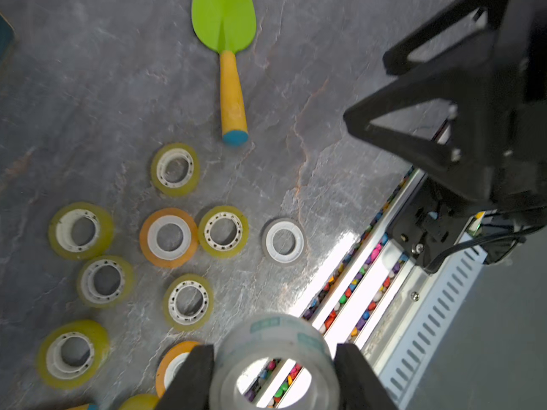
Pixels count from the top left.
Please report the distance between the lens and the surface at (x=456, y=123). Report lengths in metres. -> 0.117
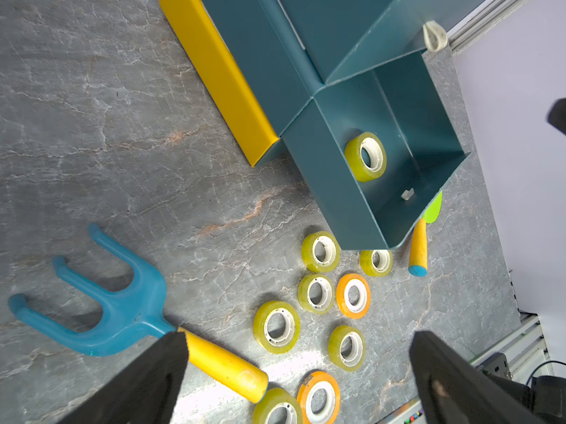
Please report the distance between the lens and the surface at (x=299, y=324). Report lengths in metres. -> 0.265
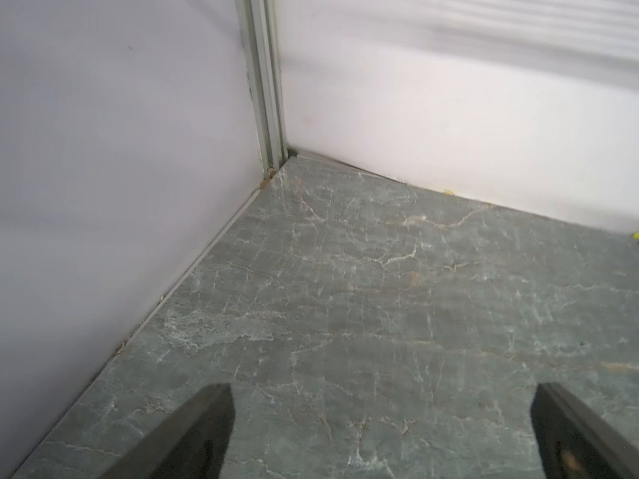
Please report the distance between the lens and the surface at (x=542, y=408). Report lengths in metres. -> 0.080
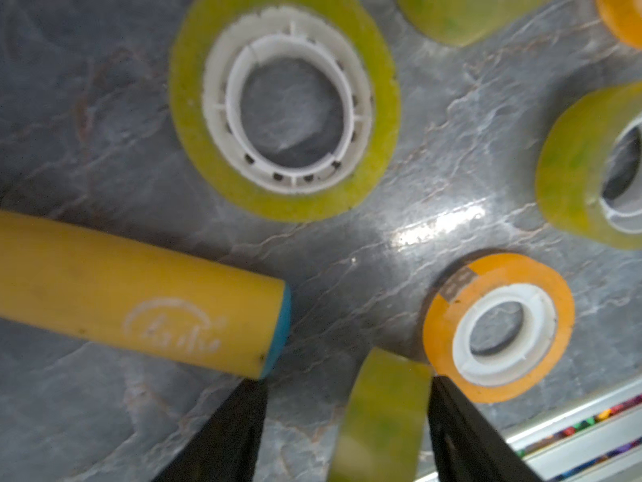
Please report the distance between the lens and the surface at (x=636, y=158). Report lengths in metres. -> 0.084
